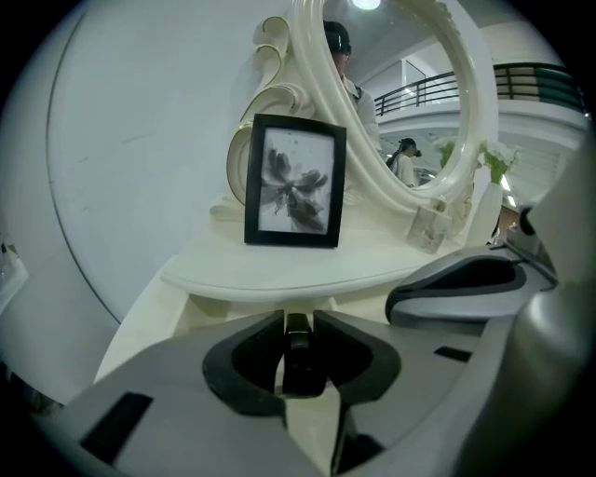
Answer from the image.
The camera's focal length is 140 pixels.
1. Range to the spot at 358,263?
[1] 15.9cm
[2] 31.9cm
1
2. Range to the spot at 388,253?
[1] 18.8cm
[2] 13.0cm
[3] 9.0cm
1
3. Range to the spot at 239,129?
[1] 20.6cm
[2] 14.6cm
2
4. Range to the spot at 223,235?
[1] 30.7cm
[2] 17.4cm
2
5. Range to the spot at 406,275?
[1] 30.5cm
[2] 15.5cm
2
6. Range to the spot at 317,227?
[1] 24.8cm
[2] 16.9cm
2
